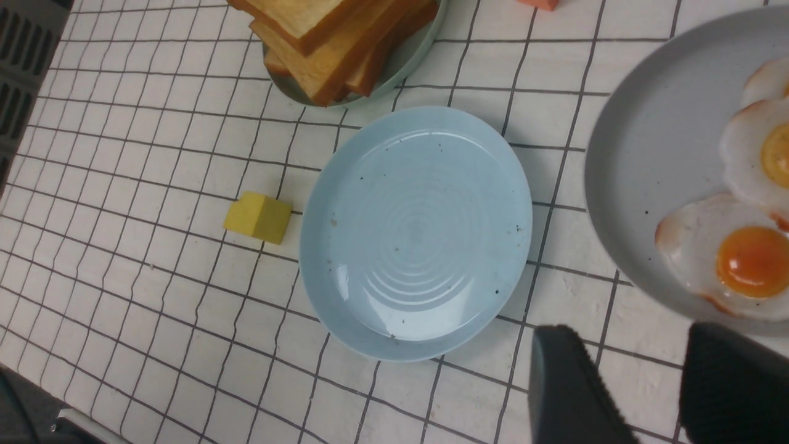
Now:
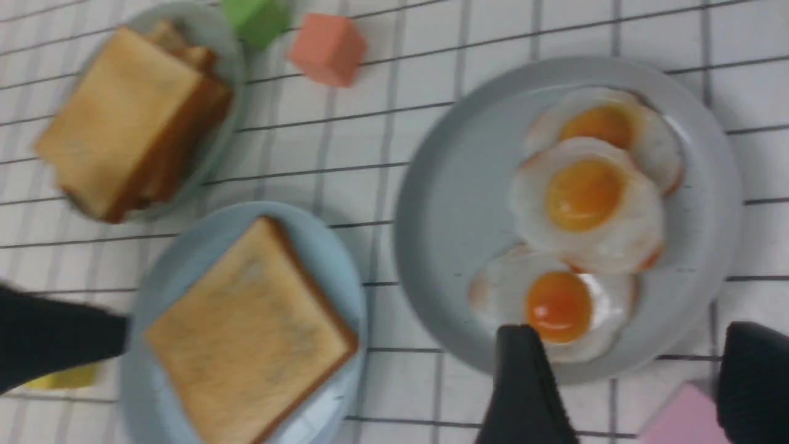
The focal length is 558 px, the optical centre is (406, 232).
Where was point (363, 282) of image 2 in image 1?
[535, 201]
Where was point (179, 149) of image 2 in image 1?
[382, 45]
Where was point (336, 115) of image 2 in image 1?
[536, 37]
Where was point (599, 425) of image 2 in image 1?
hidden
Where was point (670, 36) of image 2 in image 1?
out of view
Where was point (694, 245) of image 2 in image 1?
out of view
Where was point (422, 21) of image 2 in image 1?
out of view
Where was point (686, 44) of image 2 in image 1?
out of view
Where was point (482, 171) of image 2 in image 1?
[688, 113]
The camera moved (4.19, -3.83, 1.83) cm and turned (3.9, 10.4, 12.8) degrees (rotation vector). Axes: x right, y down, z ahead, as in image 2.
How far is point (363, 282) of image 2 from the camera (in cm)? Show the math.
In image 1: (535, 201)
Lens distortion: small
With the camera's turn undone = (535, 201) rotated by (-3.9, -10.4, -12.8) degrees = (427, 223)
Shift in x = 427 - 363 = 64 px
Pixels from centre = 427 - 406 = 21 px
Depth = (focal length × move right - pixels from centre × move ahead) / shift = (558 × 4.19 - 21 × 1.83) / 64 = (2338.02 - 38.43) / 64 = 2299.59 / 64 = 35.9 cm
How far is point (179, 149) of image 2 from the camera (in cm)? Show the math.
In image 1: (382, 45)
Lens distortion: small
With the camera's turn undone = (382, 45) rotated by (-3.9, -10.4, -12.8) degrees = (243, 102)
Shift in x = 243 - 179 = 64 px
Pixels from centre = 243 - 406 = -163 px
Depth = (focal length × move right - pixels from centre × move ahead) / shift = (558 × 4.19 - (-163) × 1.83) / 64 = (2338.02 - (-298.29)) / 64 = 2636.31 / 64 = 41.2 cm
